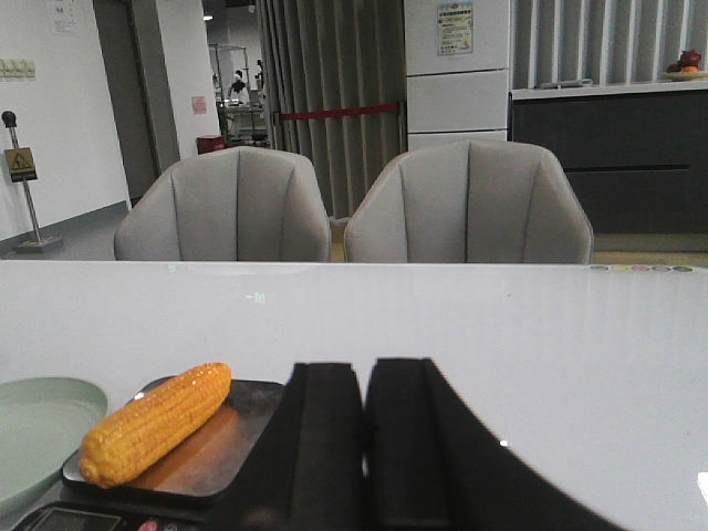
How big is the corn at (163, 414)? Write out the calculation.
True size ≈ 13.1 cm
Endpoints: (83, 476), (227, 366)
Apparent size = √((227 − 83)² + (476 − 366)²) = 181 px
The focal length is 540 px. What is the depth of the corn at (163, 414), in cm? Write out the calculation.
Distance = focal length × true size ÷ apparent size = 540 × 13.1 ÷ 181 = 39.1 cm
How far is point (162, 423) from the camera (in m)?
0.391
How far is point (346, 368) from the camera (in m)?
0.114
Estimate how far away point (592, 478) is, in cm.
40.4
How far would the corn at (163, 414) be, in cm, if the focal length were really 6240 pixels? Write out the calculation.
Distance = focal length × true size ÷ apparent size = 6240 × 13.1 ÷ 181 = 451.6 cm
